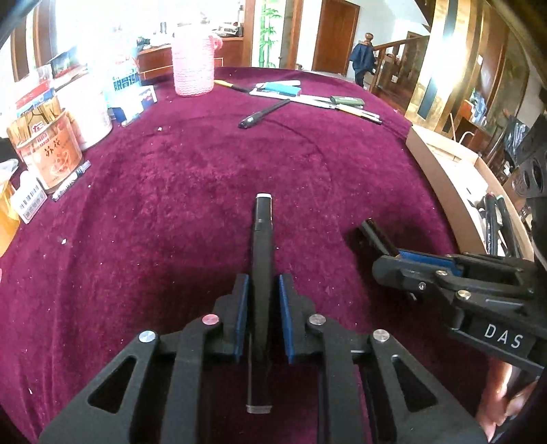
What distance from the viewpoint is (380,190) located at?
0.20 m

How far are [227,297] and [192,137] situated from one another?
201 millimetres

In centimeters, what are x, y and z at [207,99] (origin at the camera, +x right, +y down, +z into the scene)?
(-9.3, -21.3, 30.7)

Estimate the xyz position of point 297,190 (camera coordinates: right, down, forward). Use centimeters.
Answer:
(3.1, -3.0, 18.2)

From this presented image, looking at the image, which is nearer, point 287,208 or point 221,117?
point 287,208

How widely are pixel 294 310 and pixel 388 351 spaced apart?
0.144ft

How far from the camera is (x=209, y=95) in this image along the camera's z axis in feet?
1.05

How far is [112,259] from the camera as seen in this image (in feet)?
0.42

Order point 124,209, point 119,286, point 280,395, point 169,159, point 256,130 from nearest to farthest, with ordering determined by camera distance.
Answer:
1. point 280,395
2. point 119,286
3. point 124,209
4. point 169,159
5. point 256,130

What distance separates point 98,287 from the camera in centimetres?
11.2

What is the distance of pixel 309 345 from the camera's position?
0.220 ft

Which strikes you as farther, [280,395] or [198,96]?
[198,96]

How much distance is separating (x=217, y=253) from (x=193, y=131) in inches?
6.94

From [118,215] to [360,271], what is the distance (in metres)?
0.20

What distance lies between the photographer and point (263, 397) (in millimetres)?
76

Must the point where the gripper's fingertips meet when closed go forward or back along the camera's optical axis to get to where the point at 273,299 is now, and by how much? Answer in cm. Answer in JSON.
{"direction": "back", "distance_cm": 1.8}

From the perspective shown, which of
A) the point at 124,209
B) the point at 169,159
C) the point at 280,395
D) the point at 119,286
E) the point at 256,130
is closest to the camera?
the point at 280,395

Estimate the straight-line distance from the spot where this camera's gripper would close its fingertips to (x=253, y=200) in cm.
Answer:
6.8

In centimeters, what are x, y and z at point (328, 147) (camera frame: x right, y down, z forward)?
(8.0, -9.3, 23.5)

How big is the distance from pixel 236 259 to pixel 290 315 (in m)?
0.07

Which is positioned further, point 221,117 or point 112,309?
point 221,117

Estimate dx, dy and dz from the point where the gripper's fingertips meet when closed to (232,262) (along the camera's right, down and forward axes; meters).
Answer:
(-0.019, -0.010, 0.006)

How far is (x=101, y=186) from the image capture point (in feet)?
0.55

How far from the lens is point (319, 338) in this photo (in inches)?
2.72

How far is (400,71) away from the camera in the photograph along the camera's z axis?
2.07 meters

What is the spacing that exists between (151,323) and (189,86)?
0.37 metres

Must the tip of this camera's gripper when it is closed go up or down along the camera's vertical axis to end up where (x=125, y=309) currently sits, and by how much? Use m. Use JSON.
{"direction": "down", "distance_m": 0.020}
